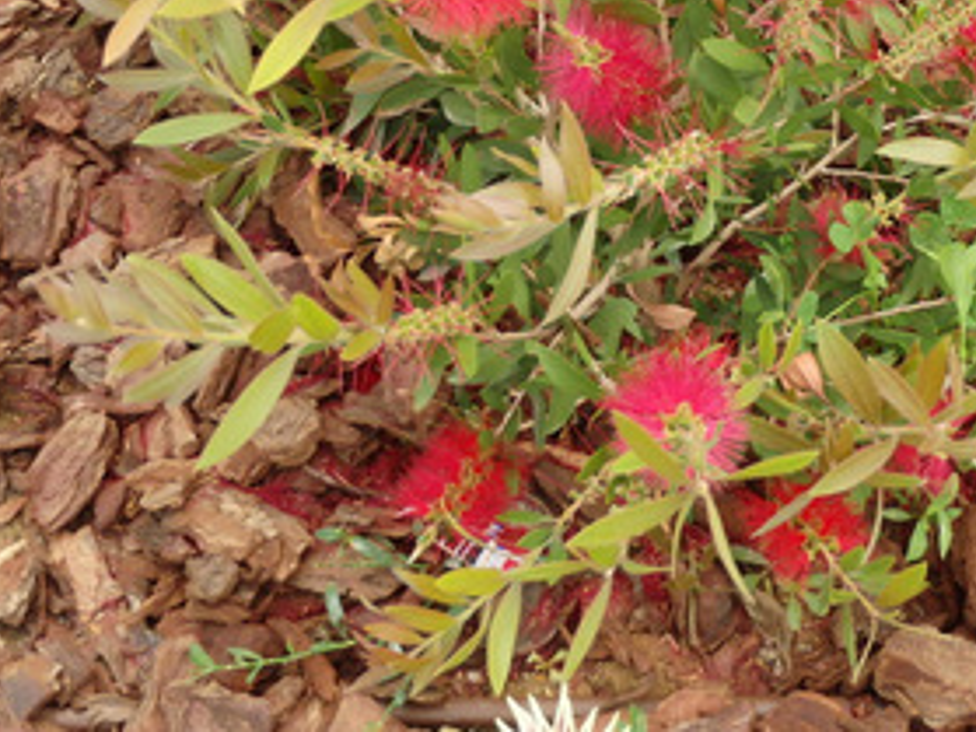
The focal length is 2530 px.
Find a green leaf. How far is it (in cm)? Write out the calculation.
Position in the image: (250, 411)
Endpoints: (201, 467), (295, 355)
Apparent span = √((295 - 201)² + (467 - 355)²) = 146 px
True span ≈ 4.7 cm
Distance = focal length × true span / apparent span = 2530 × 4.7 / 146 = 81.4 cm
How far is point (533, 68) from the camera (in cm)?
91.8
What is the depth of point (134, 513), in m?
1.029
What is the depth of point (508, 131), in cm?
92.8
